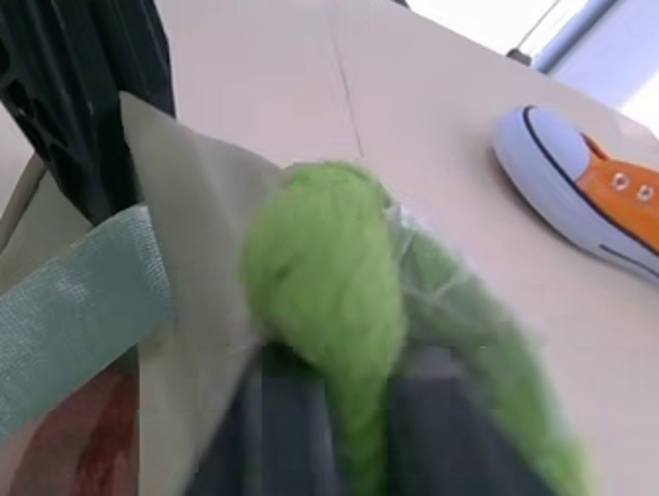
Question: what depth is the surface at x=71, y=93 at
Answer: 145 millimeters.

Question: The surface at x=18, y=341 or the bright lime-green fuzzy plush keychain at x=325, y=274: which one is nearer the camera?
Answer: The bright lime-green fuzzy plush keychain at x=325, y=274.

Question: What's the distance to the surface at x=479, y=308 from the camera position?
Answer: 98 millimeters.

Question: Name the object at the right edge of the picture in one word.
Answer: Shoe

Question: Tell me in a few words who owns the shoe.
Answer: Can't tell from the photo

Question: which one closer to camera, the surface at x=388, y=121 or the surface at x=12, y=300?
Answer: The surface at x=12, y=300.

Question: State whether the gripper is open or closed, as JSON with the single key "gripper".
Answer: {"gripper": "closed"}

